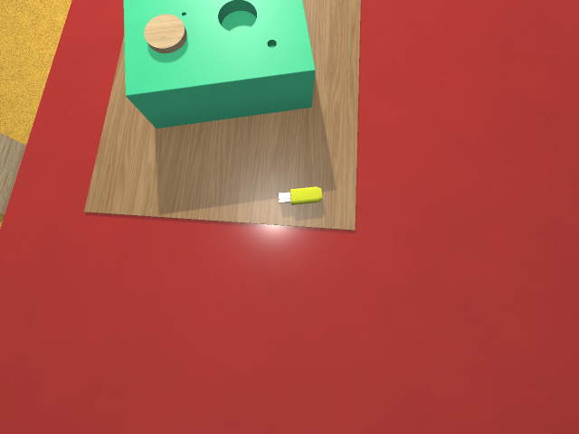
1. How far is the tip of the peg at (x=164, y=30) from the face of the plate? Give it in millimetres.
8 mm
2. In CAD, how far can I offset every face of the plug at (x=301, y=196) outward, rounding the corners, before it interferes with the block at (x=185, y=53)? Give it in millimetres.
113 mm
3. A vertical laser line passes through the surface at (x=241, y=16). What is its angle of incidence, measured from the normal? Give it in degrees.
0°
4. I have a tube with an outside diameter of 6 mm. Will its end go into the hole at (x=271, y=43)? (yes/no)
yes
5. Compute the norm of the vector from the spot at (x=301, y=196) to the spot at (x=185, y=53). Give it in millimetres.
210 mm
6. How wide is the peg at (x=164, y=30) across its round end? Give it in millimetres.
46 mm
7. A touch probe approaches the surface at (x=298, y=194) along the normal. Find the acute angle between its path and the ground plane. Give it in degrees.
89°
